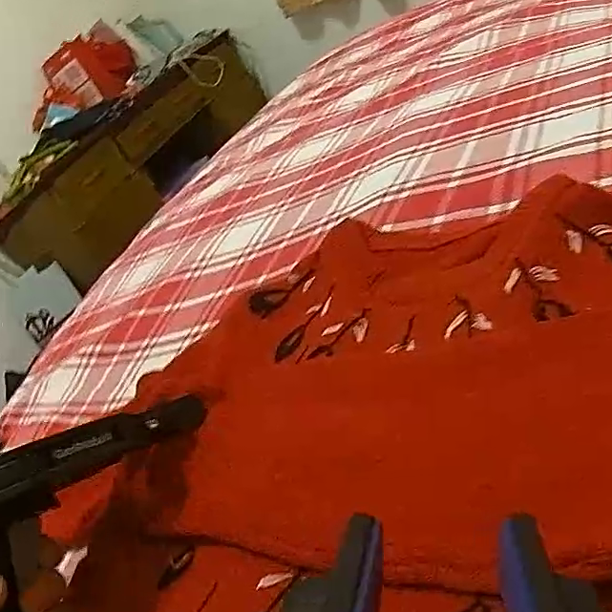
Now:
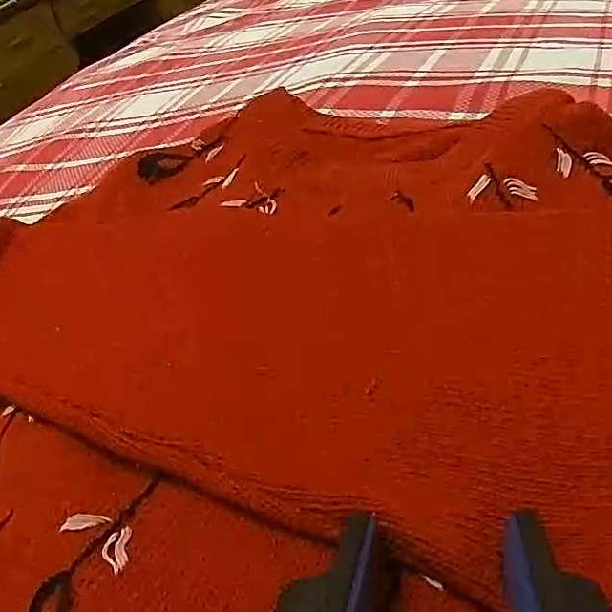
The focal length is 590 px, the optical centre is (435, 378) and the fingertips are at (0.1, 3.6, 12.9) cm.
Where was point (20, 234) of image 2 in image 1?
[161, 377]
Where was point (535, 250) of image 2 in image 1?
[560, 329]
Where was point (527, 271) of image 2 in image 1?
[552, 346]
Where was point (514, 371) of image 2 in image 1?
[559, 442]
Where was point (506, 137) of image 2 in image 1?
[528, 230]
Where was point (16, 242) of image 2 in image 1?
[160, 384]
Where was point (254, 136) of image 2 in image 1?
[337, 265]
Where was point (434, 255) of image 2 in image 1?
[486, 346]
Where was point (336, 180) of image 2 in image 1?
[408, 293]
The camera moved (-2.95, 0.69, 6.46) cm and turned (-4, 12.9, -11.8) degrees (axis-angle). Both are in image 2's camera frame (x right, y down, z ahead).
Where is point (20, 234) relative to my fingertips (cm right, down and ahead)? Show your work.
In image 1: (161, 377)
Lens distortion: too large to triangulate
Estimated depth ≈ 24.1 cm
Right of the camera ≈ -21.4 cm
Down from the camera ≈ -7.4 cm
From the fingertips = (right, down, depth) - fingertips = (-21.4, -7.4, 24.1) - (0.1, 3.6, 12.9) = (-21.5, -11.0, 11.2) cm
Between the fingers? no
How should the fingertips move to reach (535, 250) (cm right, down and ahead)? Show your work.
In image 1: (560, 329)
Lens distortion: small
Without the rotation = (560, 329) rotated by (4, -12.9, 11.8) degrees = (438, 302)
Shift in x = 438 - 535 = -97 px
Pixels from centre = 438 - 435 = 3 px
Depth = (focal length * move right - pixels from centre * move ahead) / shift = (590 * (-2.95) - 3 * 6.46) / (-97) = (-1740.5 - 19.38) / (-97) = -1759.88 / (-97) = 18.1 cm
Right of the camera = (x - centre x) * depth / focal length = (535 - 435) * 18.1 / 590 = 3.1 cm
Down from the camera = (y - centre y) * depth / focal length = (250 - 378) * 18.1 / 590 = -3.9 cm
From the fingertips = (right, down, depth) - fingertips = (3.1, -3.9, 18.1) - (0.1, 3.6, 12.9) = (3.0, -7.5, 5.2) cm
Between the fingers? no
